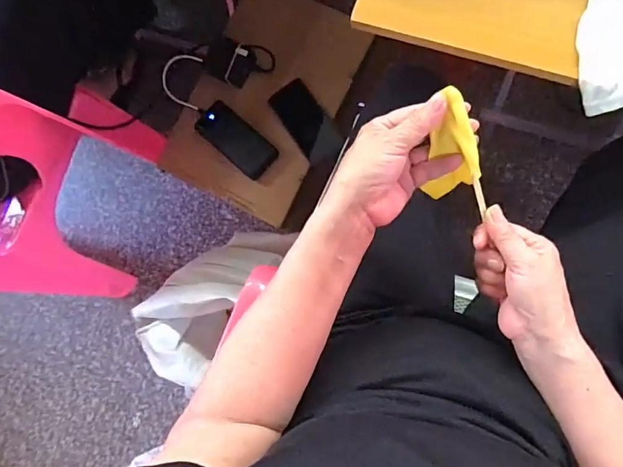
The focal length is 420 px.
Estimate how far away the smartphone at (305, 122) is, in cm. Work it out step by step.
Opposite edges: (286, 85), (335, 156)
Real size across the view ≈ 16.0 cm
Size in the image = √((335 − 286)² + (156 − 85)²) = 86 px
Distance = focal length × real size ÷ size in the image = 420 × 16.0 ÷ 86 = 78.1 cm
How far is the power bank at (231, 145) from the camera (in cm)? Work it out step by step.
Opposite edges: (201, 112), (266, 170)
Real size across the view ≈ 16.1 cm
Size in the image = √((266 − 201)² + (170 − 112)²) = 87 px
Distance = focal length × real size ÷ size in the image = 420 × 16.1 ÷ 87 = 77.7 cm
